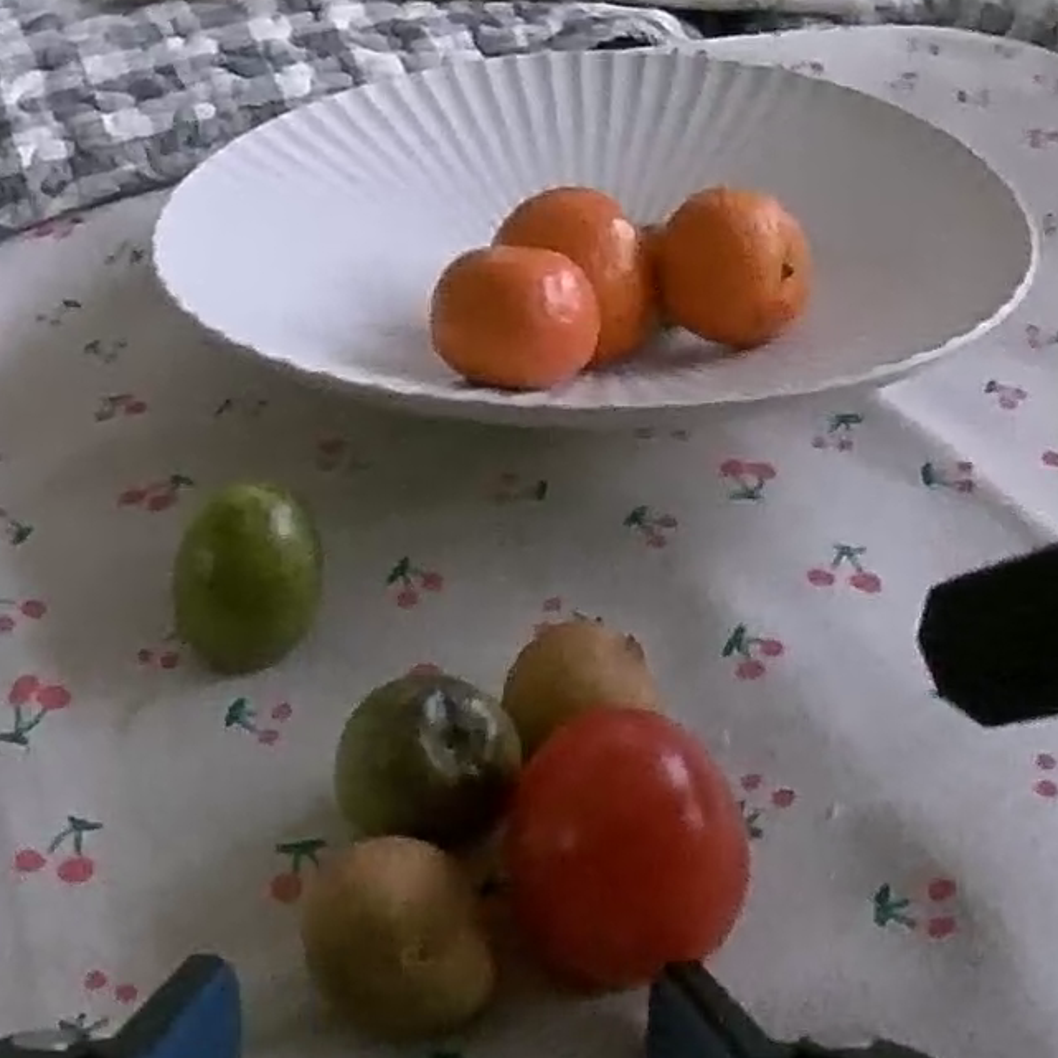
Input: closest to cam between the dark green fruit near <428, 750> and the lone green fruit near <245, 571>?
Output: The dark green fruit.
Input: How far is the white ribbed bowl near <297, 245> to the red tomato near <624, 849>?
Output: About 21cm.
Input: Looking at the lone green fruit near <245, 571>, how wide is it?
Output: About 3cm.
Input: quick check: the white ribbed bowl or the red tomato closer to cam?
Output: The red tomato.
